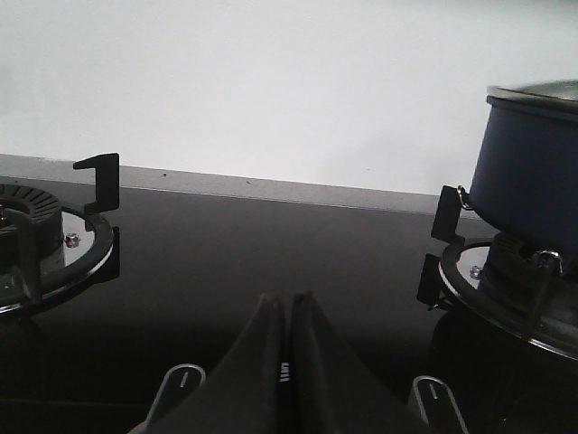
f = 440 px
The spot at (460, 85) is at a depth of 55.6 centimeters.
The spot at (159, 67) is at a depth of 52.3 centimeters.
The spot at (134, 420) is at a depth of 20.3 centimeters.
